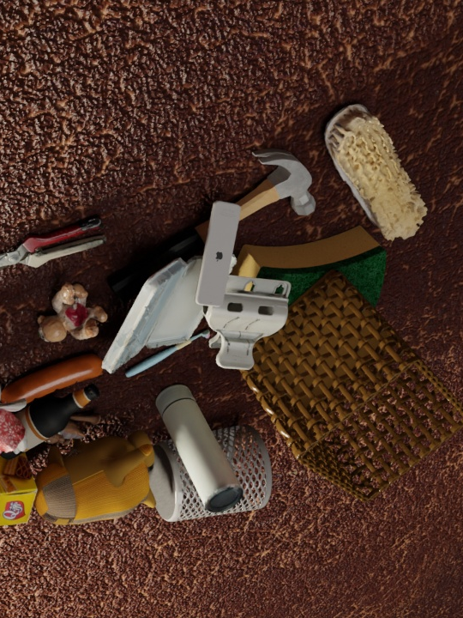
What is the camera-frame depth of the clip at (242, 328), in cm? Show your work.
Edge pixels: (247, 277), (247, 370)
True span across the line of sight ≈ 13.7 cm
Apparent span = 370 - 277 = 93 px
Focal length ≈ 790 px
Depth = focal length * true span / apparent span = 790 * 13.7 / 93 = 116.4 cm
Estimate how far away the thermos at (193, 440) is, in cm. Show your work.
Edge pixels: (167, 387), (229, 508)
True span across the line of sight ≈ 22.4 cm
Apparent span = sqrt((229 - 167)^2 + (508 - 387)^2) = 136 px
Depth = focal length * true span / apparent span = 790 * 22.4 / 136 = 130.1 cm
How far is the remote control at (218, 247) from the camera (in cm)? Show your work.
Edge pixels: (226, 201), (209, 306)
True span across the line of sight ≈ 14.8 cm
Apparent span = sqrt((226 - 209)^2 + (306 - 201)^2) = 106 px
Depth = focal length * true span / apparent span = 790 * 14.8 / 106 = 110.3 cm
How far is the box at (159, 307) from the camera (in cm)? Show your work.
Edge pixels: (172, 261), (113, 373)
True span across the line of sight ≈ 18.8 cm
Apparent span = sqrt((172 - 113)^2 + (373 - 261)^2) = 127 px
Depth = focal length * true span / apparent span = 790 * 18.8 / 127 = 116.9 cm
